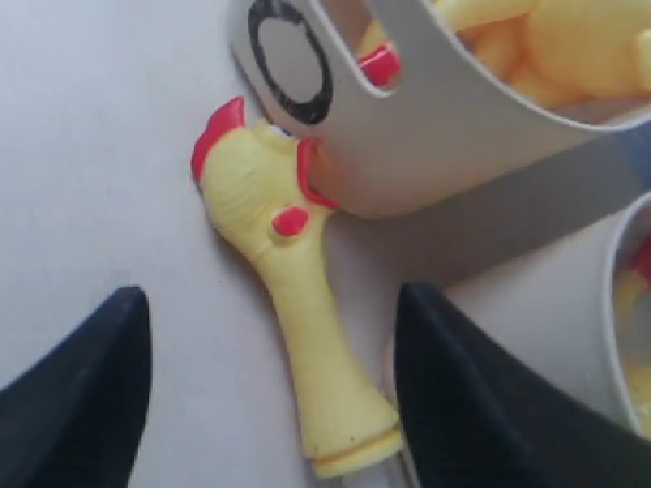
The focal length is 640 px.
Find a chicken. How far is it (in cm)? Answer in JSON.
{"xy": [248, 170], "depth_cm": 27.5}
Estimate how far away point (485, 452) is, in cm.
7.6
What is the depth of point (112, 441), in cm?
9.3
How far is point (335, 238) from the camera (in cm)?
31.6
